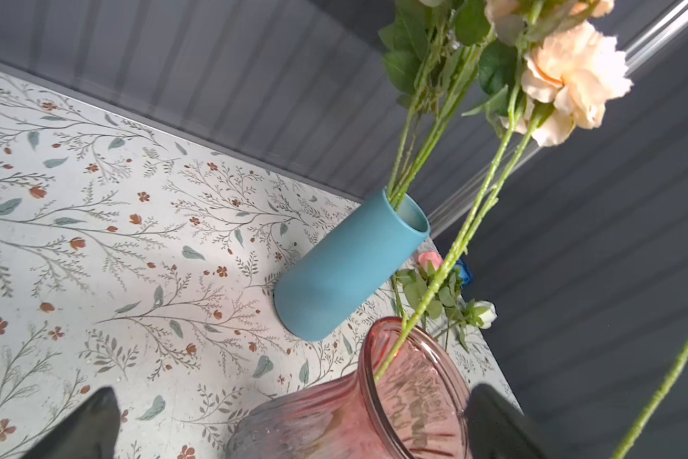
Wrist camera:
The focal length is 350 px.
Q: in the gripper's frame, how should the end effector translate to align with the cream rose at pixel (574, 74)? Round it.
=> Right 0.18m, then up 0.05m.
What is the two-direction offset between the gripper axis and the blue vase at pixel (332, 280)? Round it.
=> Right 0.05m, then down 0.18m.
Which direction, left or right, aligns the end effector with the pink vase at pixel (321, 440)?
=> Right.
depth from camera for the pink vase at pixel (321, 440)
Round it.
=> 0.26m.
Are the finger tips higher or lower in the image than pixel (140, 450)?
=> Higher.
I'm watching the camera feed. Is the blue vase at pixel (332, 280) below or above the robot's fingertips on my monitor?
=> Above.
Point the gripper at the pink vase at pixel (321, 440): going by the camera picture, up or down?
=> Down.
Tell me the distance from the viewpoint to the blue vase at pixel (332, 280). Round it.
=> 0.42m.
